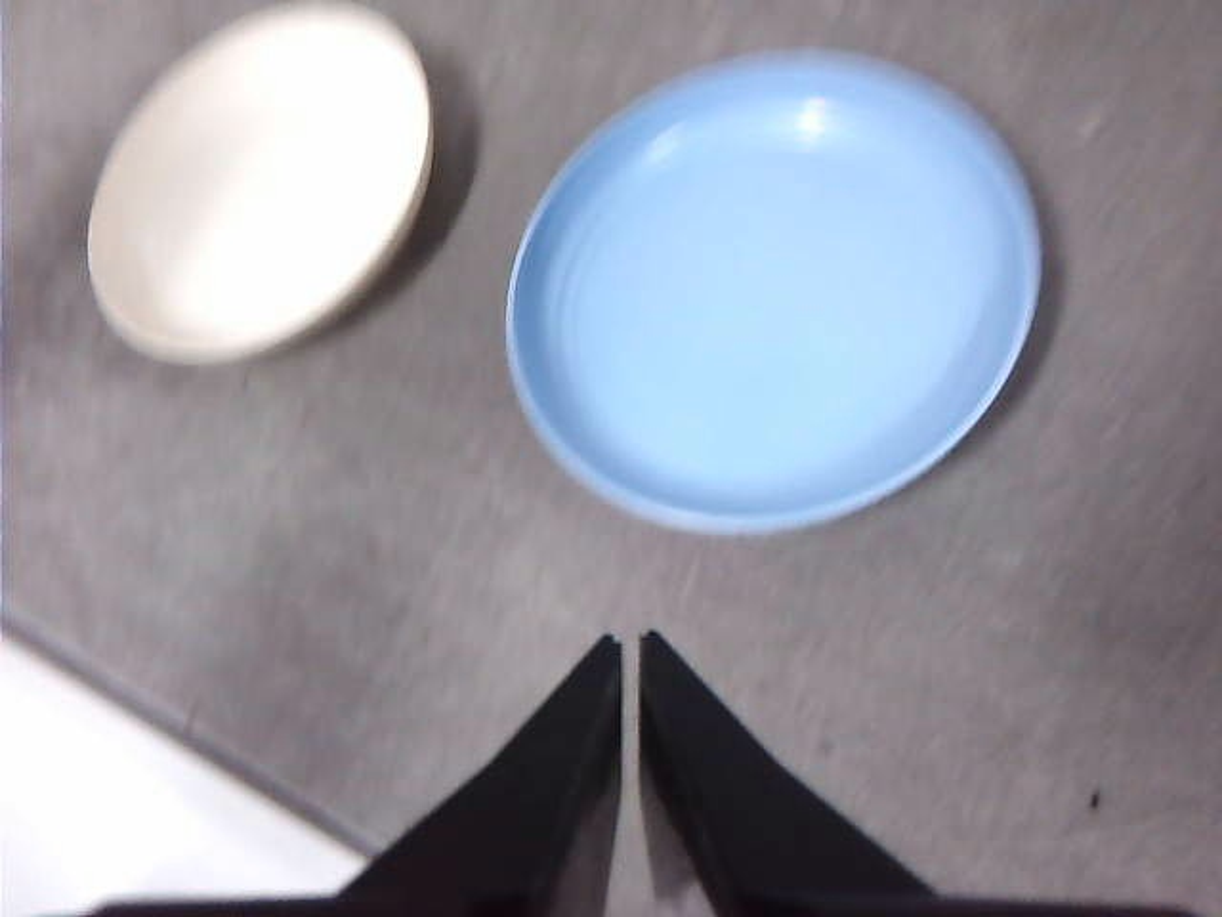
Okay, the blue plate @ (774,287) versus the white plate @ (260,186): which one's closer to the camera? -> the blue plate
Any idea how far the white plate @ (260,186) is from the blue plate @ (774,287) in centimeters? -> approx. 28.1 cm
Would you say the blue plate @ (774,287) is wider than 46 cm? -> no
